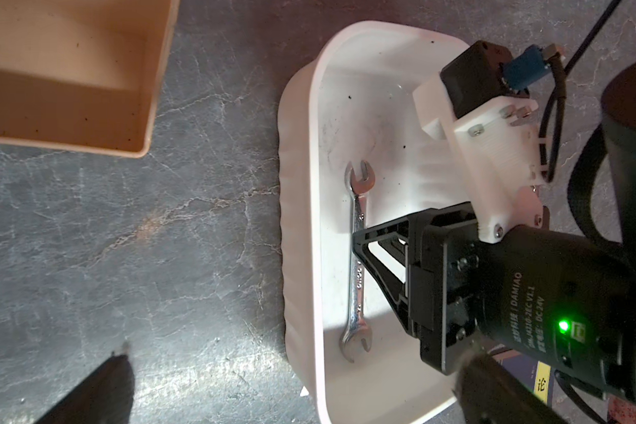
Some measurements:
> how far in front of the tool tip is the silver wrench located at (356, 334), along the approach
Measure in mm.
134 mm.
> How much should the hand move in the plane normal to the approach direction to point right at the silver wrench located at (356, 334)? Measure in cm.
5 cm right, 15 cm down.
